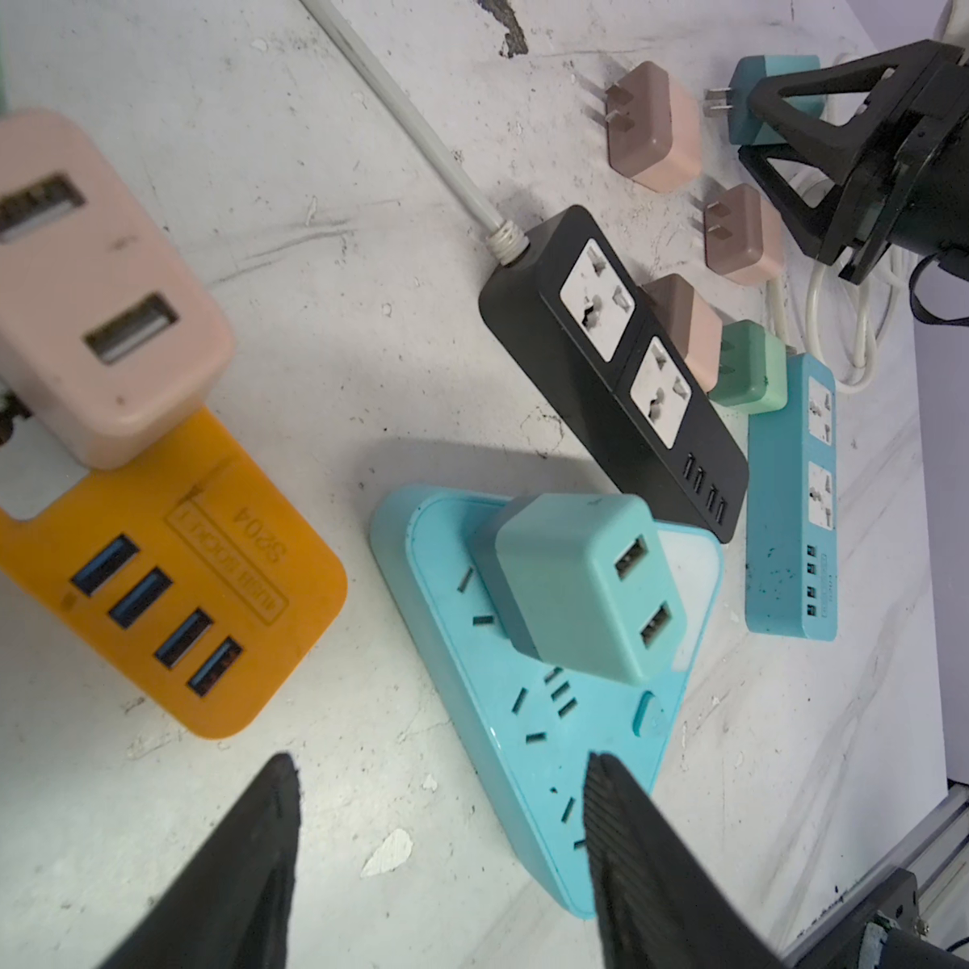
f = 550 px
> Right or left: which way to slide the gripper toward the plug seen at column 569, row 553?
right
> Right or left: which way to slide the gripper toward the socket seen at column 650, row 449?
right
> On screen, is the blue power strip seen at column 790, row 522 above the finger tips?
yes
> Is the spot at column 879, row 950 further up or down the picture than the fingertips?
down
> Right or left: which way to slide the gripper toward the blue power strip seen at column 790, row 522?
right
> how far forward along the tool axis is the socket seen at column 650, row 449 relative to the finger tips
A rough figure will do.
15 centimeters
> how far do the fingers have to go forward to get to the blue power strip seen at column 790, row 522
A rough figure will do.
21 centimeters
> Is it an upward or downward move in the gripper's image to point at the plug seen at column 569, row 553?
up
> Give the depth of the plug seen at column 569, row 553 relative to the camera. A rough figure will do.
13 centimeters
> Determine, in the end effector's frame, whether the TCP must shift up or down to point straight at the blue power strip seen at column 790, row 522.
down
